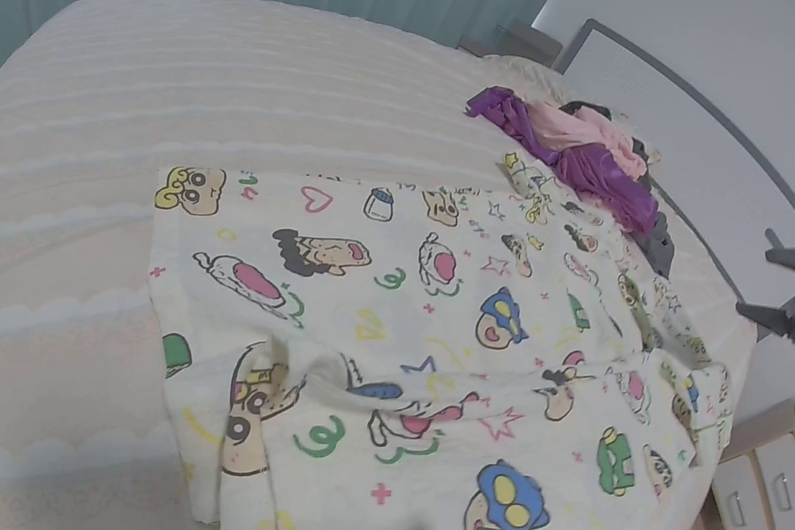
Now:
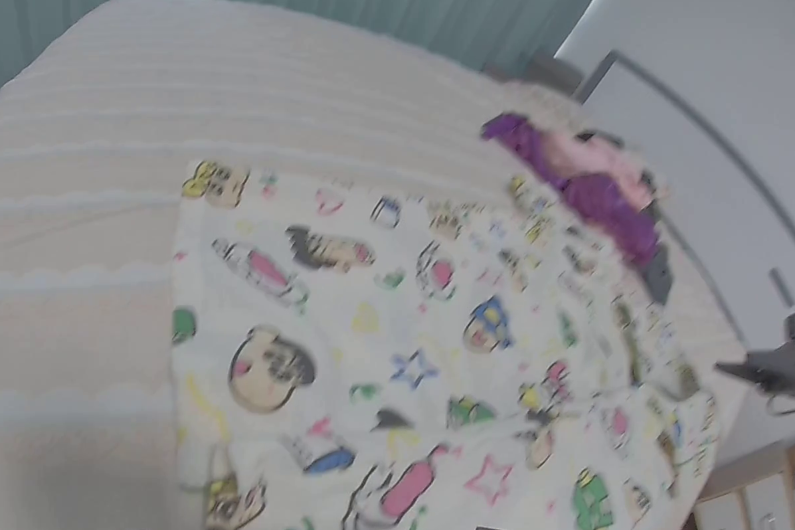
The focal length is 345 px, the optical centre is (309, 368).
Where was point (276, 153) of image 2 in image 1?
[256, 150]
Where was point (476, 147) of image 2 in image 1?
[464, 125]
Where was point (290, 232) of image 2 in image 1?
[277, 236]
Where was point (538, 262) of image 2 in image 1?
[542, 244]
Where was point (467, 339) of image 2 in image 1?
[479, 338]
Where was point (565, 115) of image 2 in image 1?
[548, 86]
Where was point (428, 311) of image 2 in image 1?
[434, 310]
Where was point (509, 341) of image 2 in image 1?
[523, 335]
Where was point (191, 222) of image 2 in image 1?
[168, 235]
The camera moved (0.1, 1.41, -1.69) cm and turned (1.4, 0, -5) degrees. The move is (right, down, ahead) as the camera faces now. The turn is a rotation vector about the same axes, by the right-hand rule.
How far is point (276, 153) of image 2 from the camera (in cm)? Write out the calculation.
Match in image 1: (256, 150)
Lens distortion: too large to triangulate
Estimated depth ≈ 28.0 cm
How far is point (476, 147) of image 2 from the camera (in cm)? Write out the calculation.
Match in image 1: (464, 125)
Lens distortion: too large to triangulate
Estimated depth ≈ 45.1 cm
